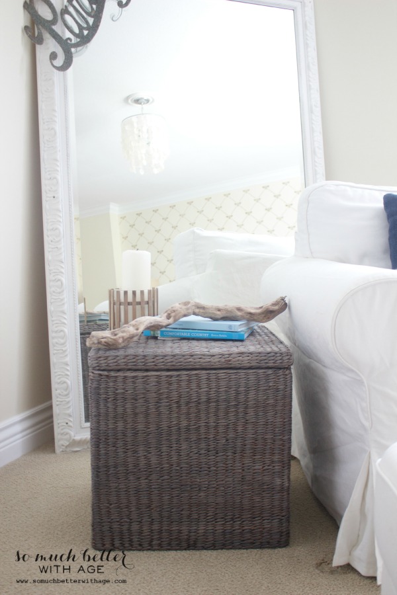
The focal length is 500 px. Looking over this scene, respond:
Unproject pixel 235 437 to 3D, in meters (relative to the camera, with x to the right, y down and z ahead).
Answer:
(0.08, 0.30, 1.06)

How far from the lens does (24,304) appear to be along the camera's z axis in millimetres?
1824

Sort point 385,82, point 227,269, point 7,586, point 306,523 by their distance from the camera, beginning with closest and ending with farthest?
point 7,586 → point 306,523 → point 227,269 → point 385,82

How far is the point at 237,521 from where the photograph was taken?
108cm

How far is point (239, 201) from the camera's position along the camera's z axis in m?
2.06

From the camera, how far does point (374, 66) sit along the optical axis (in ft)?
7.48

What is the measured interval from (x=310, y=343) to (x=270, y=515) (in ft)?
1.27

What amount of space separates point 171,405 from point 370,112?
1843 mm

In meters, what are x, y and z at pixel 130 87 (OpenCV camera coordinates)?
(-0.27, -0.83, 1.95)

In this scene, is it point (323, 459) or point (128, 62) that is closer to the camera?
point (323, 459)

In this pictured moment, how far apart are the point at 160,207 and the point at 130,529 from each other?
4.12ft

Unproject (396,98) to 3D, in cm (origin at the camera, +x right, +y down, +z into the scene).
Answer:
(91, -92, 228)

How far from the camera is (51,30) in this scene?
1.82 metres

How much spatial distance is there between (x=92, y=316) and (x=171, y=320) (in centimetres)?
76

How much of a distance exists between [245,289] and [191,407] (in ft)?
2.82

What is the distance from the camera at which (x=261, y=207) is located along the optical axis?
81.6 inches

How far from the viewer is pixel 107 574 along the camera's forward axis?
1015 mm

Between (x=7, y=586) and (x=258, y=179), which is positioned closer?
(x=7, y=586)

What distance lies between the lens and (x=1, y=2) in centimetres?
172

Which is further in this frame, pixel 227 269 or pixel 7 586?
pixel 227 269

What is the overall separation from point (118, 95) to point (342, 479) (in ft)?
5.22

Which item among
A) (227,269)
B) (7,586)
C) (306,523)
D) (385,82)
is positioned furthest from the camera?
(385,82)

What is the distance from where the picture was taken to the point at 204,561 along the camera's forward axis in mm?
1045
